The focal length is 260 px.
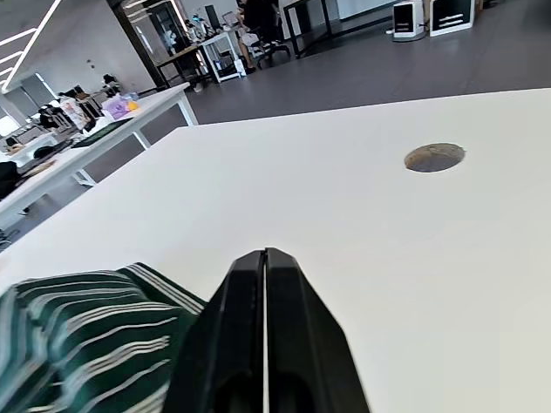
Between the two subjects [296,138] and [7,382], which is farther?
[296,138]

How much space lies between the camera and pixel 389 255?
22.2 cm

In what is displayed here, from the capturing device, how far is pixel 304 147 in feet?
1.376

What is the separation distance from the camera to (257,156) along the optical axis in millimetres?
460

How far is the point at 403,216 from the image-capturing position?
0.249 metres

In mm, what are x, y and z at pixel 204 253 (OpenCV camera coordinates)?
(-84, 56, 308)

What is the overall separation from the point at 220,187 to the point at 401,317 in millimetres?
323

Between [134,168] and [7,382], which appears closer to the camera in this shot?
[7,382]

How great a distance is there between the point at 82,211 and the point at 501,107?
0.768 meters

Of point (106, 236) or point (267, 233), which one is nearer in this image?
point (267, 233)

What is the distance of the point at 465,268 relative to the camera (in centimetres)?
19.2

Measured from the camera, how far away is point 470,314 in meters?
0.167

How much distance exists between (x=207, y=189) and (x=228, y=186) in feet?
0.140

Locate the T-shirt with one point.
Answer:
(85, 347)

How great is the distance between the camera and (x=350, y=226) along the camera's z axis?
0.866 ft

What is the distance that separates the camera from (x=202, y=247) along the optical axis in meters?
0.319

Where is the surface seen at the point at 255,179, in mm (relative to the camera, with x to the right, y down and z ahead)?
(-30, -41, 405)

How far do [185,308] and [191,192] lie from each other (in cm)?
26.0
